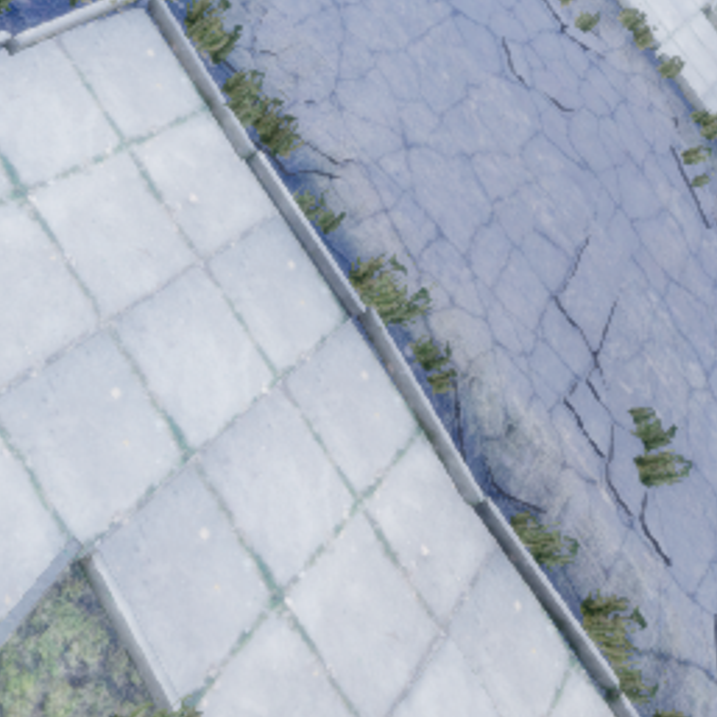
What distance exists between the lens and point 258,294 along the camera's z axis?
260 inches

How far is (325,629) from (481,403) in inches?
101

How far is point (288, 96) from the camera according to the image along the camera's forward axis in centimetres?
759

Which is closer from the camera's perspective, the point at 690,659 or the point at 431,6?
the point at 690,659

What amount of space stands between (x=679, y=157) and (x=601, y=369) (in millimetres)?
4360

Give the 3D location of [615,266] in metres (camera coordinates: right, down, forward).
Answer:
(2.64, -1.09, 10.41)

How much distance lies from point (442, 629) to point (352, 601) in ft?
2.67

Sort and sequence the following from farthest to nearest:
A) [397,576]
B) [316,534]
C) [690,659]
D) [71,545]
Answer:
[690,659]
[397,576]
[316,534]
[71,545]

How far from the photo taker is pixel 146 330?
5.77 m

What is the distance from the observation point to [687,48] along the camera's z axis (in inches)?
583

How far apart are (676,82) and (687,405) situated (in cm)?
580

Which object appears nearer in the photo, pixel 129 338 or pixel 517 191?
pixel 129 338

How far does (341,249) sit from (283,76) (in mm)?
1654

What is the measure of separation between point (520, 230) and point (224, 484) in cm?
480

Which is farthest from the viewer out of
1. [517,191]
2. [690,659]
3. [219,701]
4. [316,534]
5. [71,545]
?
[517,191]

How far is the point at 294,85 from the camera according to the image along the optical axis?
7674mm

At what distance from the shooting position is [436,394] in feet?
25.1

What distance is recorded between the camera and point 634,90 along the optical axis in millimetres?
12754

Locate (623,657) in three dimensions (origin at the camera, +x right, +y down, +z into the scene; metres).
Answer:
(1.87, 2.14, 7.93)

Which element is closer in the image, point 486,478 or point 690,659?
point 486,478

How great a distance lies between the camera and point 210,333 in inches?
242

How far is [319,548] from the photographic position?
6.27 metres

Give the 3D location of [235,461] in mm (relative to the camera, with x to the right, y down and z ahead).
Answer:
(-834, 639, 5988)
